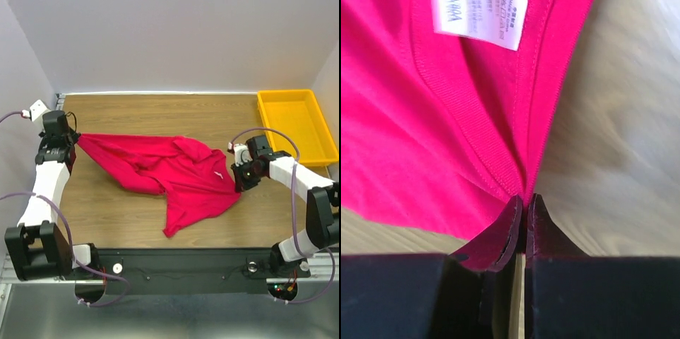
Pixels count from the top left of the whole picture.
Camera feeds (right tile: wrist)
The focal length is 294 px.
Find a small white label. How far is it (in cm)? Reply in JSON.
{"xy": [479, 6], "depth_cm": 12.8}
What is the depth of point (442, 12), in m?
0.133
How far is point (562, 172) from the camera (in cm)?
16.4
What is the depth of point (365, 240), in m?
0.232
